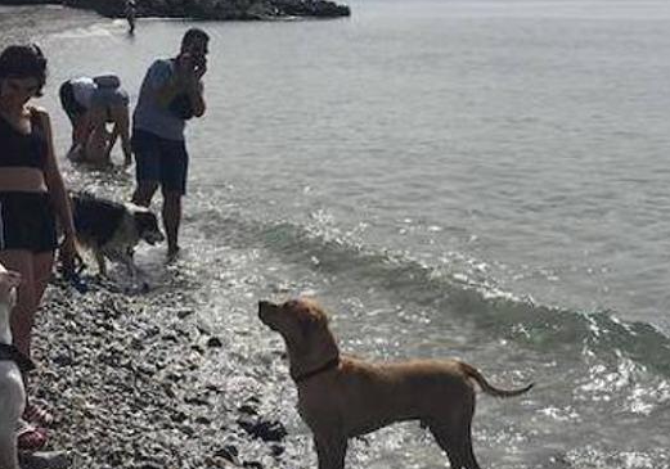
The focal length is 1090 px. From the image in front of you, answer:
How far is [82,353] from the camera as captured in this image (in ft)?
30.3

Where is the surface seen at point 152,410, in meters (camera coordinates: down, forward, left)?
(1.35, 8.24, 1.40)

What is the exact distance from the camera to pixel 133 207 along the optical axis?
1270cm

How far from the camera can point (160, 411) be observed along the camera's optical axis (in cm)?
826

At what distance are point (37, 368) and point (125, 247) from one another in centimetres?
428

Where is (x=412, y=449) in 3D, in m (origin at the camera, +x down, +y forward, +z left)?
(1.63, 8.20, -0.58)

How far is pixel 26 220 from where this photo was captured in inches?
263

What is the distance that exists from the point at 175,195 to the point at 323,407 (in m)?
6.80

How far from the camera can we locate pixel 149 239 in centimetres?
1324

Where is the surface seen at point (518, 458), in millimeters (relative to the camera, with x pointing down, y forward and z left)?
(1656, 8014, -1357)

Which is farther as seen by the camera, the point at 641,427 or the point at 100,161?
the point at 100,161

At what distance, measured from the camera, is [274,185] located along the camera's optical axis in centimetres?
1940

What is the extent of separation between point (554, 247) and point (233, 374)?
6577mm

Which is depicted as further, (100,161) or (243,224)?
(100,161)

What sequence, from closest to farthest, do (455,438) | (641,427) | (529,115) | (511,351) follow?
1. (455,438)
2. (641,427)
3. (511,351)
4. (529,115)

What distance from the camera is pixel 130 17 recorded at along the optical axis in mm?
59945

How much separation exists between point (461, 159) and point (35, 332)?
46.2 ft

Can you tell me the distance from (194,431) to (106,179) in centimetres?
1056

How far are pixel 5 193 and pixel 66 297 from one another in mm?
4451

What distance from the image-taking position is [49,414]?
7446 mm

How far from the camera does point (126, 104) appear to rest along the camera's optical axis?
18.5 m

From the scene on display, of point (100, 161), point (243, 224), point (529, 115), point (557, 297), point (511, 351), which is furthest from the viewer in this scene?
point (529, 115)
